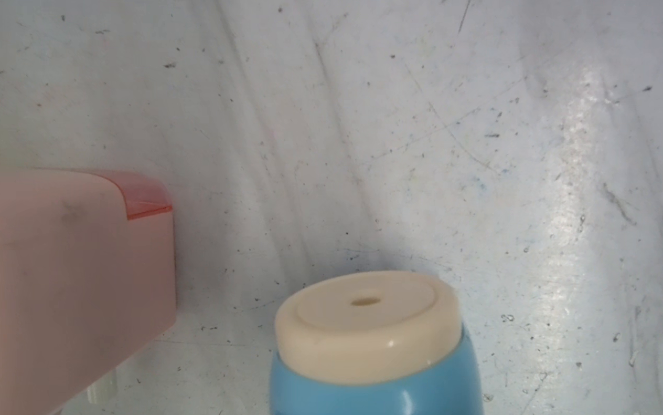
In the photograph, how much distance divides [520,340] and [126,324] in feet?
0.511

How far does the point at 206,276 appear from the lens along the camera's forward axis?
6.20 inches

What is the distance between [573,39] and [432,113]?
53 mm

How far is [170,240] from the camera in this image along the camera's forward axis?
0.153 meters

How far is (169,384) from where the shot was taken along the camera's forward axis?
0.546 feet

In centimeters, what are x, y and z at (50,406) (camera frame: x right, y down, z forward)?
(-8.0, 5.3, 9.9)

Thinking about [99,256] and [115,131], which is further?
[115,131]

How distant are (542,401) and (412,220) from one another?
0.095 meters

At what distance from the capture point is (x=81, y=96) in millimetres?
156

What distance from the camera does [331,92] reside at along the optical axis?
142mm

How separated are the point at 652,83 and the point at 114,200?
0.630 feet

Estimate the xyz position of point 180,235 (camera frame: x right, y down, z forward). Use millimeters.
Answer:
(-66, 12, 157)

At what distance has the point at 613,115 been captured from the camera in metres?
0.130

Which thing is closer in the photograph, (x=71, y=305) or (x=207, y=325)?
(x=71, y=305)

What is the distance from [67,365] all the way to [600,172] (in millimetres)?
191

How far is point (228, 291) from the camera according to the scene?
15.7cm

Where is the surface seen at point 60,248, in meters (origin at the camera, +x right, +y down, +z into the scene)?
(-0.077, 0.011, 0.102)

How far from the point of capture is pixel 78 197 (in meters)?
0.109

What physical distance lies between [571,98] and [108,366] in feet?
0.614

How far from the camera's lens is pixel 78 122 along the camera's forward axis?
0.516ft
